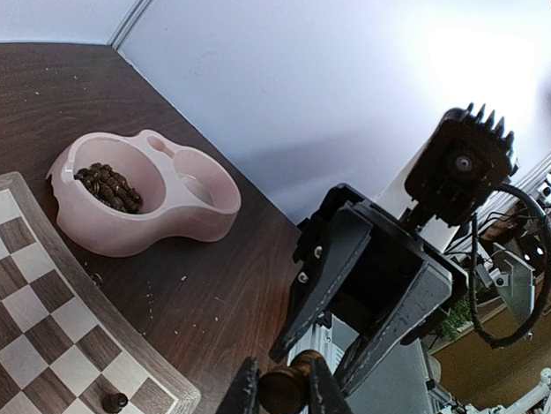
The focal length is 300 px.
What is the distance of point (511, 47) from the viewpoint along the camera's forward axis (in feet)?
1.63

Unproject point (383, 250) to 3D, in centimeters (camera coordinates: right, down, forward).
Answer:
(5.8, 2.3, 15.3)

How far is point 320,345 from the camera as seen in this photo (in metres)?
0.45

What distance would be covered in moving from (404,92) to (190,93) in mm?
507

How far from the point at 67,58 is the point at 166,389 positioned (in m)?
0.59

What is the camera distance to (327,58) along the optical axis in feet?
1.98

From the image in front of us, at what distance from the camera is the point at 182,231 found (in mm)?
387

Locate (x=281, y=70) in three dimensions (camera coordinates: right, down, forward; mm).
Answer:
(13, -312, 630)

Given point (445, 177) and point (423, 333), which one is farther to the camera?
point (423, 333)

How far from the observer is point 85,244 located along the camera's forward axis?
0.863 feet

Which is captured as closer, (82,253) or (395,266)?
(395,266)

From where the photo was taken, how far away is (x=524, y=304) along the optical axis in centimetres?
57.1

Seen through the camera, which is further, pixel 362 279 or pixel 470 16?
pixel 470 16

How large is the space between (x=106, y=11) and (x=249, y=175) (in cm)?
55.2

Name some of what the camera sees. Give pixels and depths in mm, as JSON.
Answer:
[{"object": "pink double bowl", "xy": [194, 222], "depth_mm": 391}]

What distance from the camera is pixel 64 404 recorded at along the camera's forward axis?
13.9cm

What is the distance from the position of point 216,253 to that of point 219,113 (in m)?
0.40

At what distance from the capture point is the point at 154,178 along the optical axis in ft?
1.20
